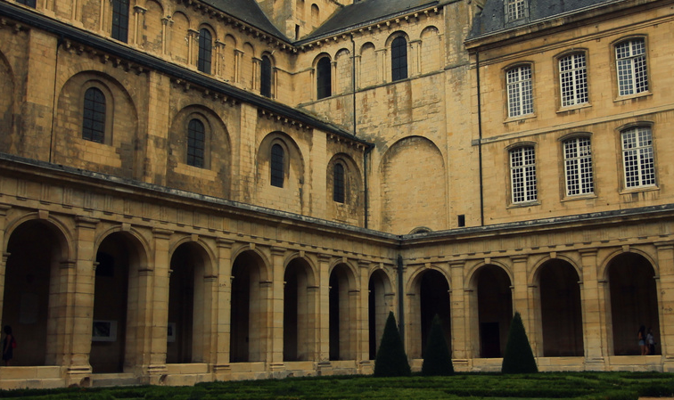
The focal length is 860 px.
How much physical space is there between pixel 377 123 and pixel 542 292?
1049 cm

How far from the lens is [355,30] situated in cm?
3906

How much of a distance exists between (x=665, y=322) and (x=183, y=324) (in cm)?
1608

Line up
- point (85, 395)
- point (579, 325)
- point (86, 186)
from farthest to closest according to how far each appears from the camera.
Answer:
point (579, 325) > point (86, 186) > point (85, 395)

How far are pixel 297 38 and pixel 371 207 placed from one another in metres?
10.2

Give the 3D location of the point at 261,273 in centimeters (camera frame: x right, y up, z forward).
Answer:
(-232, -233, 2810)

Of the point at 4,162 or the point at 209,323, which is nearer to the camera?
the point at 4,162

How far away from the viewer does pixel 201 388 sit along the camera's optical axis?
19675 millimetres

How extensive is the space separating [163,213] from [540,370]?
14.2 m

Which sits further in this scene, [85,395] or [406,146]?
[406,146]

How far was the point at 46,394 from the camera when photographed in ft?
62.5

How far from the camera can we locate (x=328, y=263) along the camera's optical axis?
3091cm

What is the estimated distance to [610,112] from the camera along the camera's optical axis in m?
30.5

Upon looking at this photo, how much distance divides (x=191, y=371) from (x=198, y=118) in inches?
385

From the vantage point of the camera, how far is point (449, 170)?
34.8 m

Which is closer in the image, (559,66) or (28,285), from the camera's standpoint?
(28,285)

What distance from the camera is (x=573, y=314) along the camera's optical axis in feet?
106

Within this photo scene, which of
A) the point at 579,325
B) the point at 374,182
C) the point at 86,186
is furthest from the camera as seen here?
the point at 374,182

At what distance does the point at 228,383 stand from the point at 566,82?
695 inches

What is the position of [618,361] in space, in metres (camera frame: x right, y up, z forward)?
(9.59, -5.48, 28.67)

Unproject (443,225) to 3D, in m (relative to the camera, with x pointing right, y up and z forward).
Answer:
(4.42, -1.03, 34.89)

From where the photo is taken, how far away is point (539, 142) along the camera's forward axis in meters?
32.4

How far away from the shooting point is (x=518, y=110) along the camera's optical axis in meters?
33.5
